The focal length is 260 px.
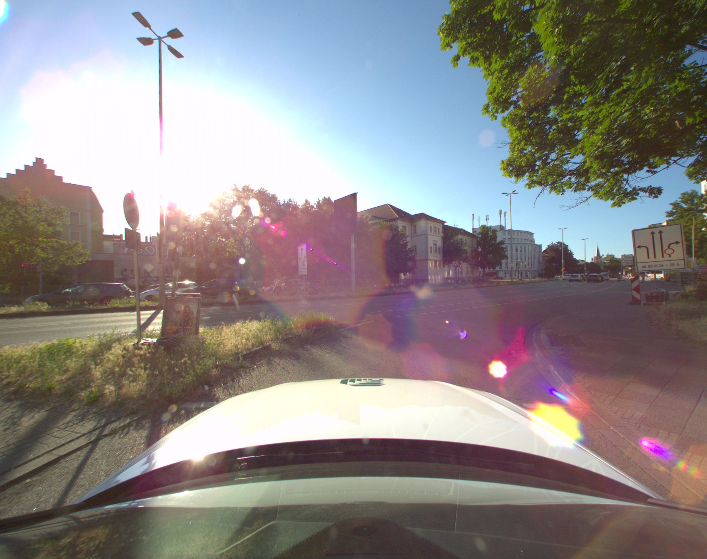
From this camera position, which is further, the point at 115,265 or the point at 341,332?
the point at 115,265

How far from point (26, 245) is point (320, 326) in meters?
32.3

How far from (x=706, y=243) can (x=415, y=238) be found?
4718 cm

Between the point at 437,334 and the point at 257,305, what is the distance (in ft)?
35.4

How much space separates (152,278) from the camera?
116ft

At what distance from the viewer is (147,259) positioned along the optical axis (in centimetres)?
3486

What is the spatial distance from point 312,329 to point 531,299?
15.2 m

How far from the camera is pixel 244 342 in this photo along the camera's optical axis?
544 centimetres

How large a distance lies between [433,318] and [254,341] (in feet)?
21.3

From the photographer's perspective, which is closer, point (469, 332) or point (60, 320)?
point (469, 332)

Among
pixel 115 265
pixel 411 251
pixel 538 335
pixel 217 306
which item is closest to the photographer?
pixel 538 335

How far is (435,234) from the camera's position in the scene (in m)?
53.6

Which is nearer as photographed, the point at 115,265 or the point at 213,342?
the point at 213,342

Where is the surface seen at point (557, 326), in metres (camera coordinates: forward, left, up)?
(7.56, -5.68, -1.36)

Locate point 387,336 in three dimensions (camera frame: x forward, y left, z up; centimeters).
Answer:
(702, -76, -154)

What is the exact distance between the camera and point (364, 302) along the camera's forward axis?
51.0 feet

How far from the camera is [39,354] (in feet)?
14.7

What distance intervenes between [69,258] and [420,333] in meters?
33.8

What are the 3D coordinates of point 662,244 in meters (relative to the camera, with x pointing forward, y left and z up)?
(11.90, -13.68, 1.49)

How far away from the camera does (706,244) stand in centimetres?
699

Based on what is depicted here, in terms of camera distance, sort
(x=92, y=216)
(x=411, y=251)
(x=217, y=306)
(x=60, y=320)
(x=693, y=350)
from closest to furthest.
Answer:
1. (x=693, y=350)
2. (x=60, y=320)
3. (x=217, y=306)
4. (x=411, y=251)
5. (x=92, y=216)

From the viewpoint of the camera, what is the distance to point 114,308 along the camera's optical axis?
12347 millimetres

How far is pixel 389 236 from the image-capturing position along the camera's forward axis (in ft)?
143
